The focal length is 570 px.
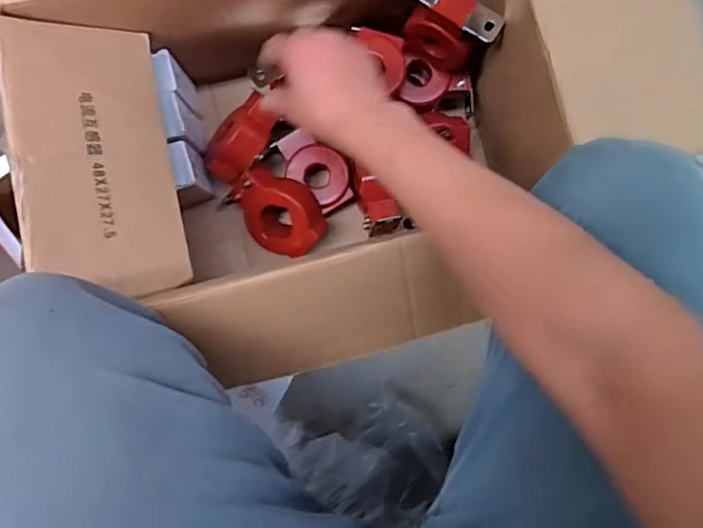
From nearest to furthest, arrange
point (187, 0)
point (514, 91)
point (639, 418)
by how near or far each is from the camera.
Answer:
point (639, 418) → point (187, 0) → point (514, 91)

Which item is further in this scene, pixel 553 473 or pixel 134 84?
pixel 134 84

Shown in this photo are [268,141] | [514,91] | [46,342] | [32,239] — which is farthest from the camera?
[268,141]

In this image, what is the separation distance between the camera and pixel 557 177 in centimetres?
42.0

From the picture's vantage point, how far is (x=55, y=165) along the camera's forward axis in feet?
1.644

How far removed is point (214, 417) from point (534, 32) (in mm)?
430

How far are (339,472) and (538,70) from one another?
1.544 ft

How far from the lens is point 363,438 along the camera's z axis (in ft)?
2.389

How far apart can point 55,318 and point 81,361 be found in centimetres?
3.3

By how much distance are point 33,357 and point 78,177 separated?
0.199 m

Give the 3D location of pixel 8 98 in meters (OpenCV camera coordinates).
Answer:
(-0.291, -0.142, 0.481)

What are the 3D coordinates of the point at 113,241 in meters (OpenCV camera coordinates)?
(-0.216, -0.025, 0.530)

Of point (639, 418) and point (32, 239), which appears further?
point (32, 239)

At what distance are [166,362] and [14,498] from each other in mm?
111

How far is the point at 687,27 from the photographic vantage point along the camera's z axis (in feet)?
1.556

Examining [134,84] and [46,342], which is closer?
[46,342]

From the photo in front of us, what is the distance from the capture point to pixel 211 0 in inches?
21.58

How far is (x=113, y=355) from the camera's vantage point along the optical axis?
398 millimetres

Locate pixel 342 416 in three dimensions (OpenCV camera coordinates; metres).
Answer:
(-0.009, 0.188, 0.760)

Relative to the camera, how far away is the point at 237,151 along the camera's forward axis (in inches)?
26.54

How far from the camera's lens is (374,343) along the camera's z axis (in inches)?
22.65

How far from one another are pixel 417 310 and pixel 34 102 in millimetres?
389

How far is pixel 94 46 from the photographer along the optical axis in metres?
0.532
